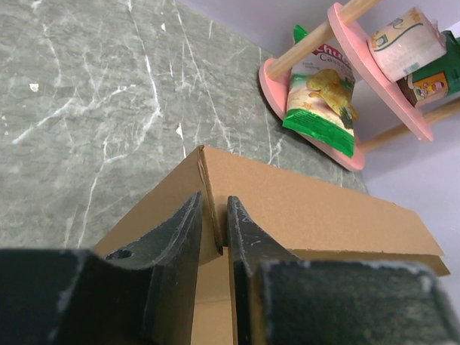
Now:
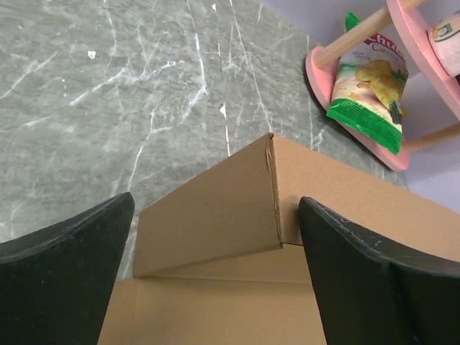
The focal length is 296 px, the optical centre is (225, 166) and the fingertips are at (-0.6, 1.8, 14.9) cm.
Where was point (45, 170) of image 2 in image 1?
out of view
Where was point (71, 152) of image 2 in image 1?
[17, 194]
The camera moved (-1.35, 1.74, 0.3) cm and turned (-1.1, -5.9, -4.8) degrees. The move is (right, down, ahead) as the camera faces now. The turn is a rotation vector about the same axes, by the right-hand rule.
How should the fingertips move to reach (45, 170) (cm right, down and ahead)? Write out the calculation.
Match in image 1: out of view, so can't triangulate
Depth by eye ≈ 25.0 cm
Right of the camera ≈ -15.4 cm
Down from the camera ≈ 0.3 cm
From the fingertips = (right, down, depth) − fingertips = (-15.4, 0.3, 25.0) − (-0.6, 1.8, 14.9) = (-14.8, -1.5, 10.1) cm
Between the fingers? no
